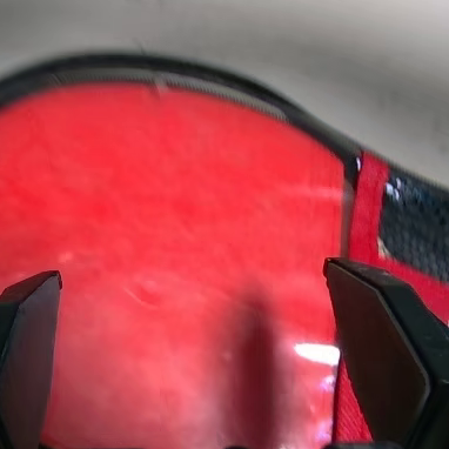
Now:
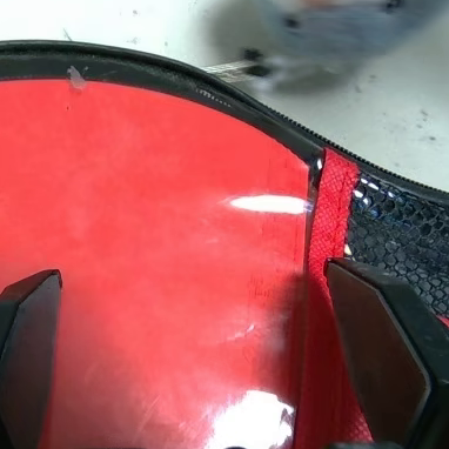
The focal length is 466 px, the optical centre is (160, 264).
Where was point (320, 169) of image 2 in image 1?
[358, 171]
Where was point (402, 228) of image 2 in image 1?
[424, 222]
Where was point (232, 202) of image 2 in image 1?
[286, 191]
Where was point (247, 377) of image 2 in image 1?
[300, 326]
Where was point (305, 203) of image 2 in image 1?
[344, 195]
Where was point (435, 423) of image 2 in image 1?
on the gripper
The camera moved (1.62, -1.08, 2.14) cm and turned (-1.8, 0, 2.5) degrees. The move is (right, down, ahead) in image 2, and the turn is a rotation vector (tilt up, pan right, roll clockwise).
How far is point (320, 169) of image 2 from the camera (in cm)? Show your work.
Match in image 1: (358, 171)
Lens distortion: small
With the camera's turn undone = (358, 171) rotated by (1.8, 0, -2.5) degrees = (355, 147)
Shift in x = 355 - 320 = 35 px
Pixels from centre = 355 - 160 = 195 px
Depth = (focal length * move right - pixels from centre * move ahead) / shift = (466 * 1.62 - 195 * 2.14) / 35 = (754.92 - 417.3) / 35 = 337.62 / 35 = 9.6 cm
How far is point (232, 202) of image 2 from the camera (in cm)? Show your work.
Match in image 1: (286, 191)
Lens distortion: small
With the camera's turn undone = (286, 191) rotated by (1.8, 0, -2.5) degrees = (283, 170)
Shift in x = 283 - 232 = 51 px
Pixels from centre = 283 - 160 = 123 px
Depth = (focal length * move right - pixels from centre * move ahead) / shift = (466 * 1.62 - 123 * 2.14) / 51 = (754.92 - 263.22) / 51 = 491.7 / 51 = 9.6 cm
